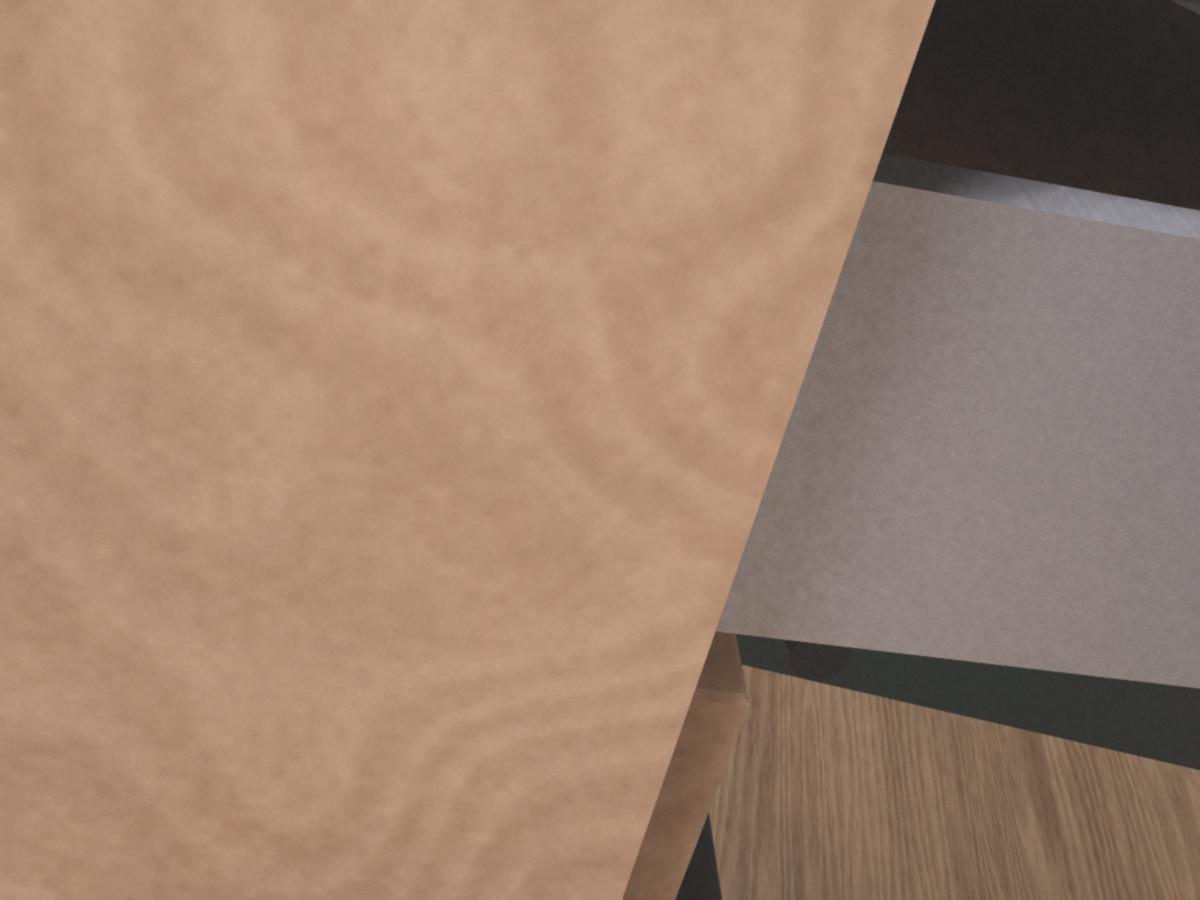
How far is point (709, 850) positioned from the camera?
29.8cm

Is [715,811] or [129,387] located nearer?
[129,387]

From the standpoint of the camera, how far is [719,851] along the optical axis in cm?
47.0

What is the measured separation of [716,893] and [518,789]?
0.462 feet

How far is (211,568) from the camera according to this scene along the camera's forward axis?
5.56 inches

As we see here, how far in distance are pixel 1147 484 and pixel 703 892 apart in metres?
0.16

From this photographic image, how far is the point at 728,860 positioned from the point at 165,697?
0.35m

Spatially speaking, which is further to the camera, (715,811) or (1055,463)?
(715,811)

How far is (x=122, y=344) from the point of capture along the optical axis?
0.12 meters

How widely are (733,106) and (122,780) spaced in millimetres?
106

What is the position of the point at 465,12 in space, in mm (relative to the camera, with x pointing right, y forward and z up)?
(-11, 109, 35)

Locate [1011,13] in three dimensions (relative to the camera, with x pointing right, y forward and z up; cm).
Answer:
(7.2, 23.8, 7.7)

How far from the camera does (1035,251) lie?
0.456 feet

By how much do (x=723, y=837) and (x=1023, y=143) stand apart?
1.126 feet

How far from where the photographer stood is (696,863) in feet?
0.96

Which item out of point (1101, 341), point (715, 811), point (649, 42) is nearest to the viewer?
point (649, 42)

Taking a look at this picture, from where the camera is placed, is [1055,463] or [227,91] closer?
[227,91]

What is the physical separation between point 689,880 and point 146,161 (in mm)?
219

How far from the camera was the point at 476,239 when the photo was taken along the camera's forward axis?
0.12 metres

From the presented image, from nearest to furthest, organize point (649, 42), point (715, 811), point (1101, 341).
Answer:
point (649, 42) < point (1101, 341) < point (715, 811)

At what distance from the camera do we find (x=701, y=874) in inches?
11.48

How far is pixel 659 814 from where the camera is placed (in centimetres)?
18.4

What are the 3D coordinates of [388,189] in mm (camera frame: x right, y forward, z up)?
(-18, 118, 23)
